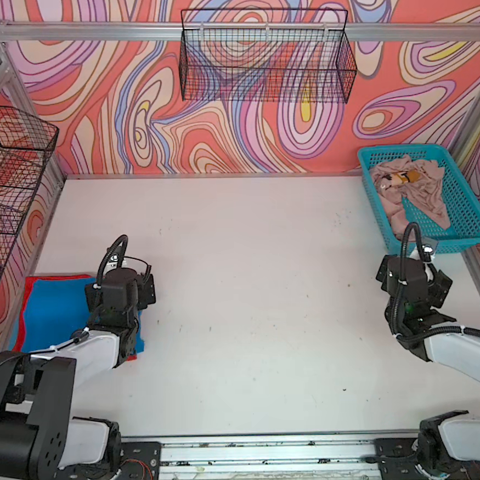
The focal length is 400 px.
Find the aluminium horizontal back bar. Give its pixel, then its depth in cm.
(1, 27), 89.5 cm
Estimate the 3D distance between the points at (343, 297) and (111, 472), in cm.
61.2
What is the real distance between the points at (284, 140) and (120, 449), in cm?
87.4
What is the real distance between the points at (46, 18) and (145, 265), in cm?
61.9
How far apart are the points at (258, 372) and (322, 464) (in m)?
0.205
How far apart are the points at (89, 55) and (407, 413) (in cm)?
107.4
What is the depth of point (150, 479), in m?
0.721
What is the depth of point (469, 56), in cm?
100.4
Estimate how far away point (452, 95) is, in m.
1.084
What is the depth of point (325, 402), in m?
0.821
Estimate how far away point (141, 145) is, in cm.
119.6
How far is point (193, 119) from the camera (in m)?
1.132
